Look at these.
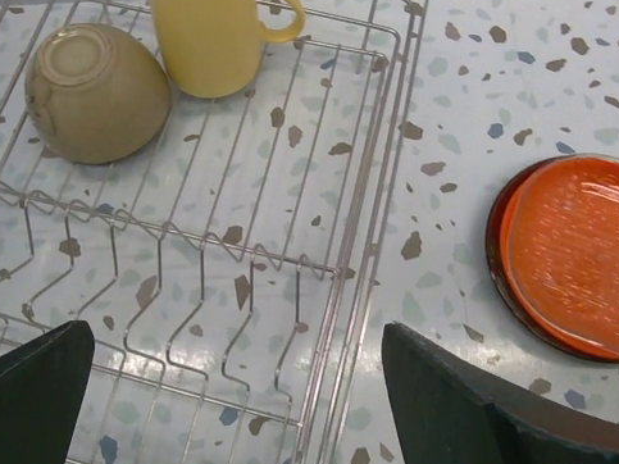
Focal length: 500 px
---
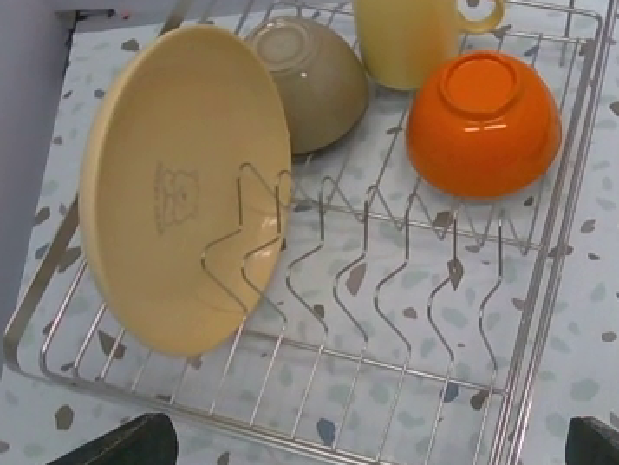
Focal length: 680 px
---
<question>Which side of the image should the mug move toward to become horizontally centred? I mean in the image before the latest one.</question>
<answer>Right</answer>
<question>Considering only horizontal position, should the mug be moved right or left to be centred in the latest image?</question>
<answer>Left</answer>
